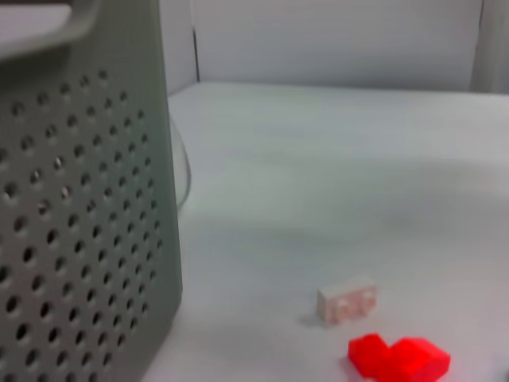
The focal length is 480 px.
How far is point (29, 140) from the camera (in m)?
0.137
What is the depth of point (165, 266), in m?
0.228
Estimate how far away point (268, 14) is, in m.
0.683
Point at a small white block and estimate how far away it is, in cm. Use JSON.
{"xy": [346, 301], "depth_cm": 25.4}
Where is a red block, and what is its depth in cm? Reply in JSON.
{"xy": [397, 359], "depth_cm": 20.9}
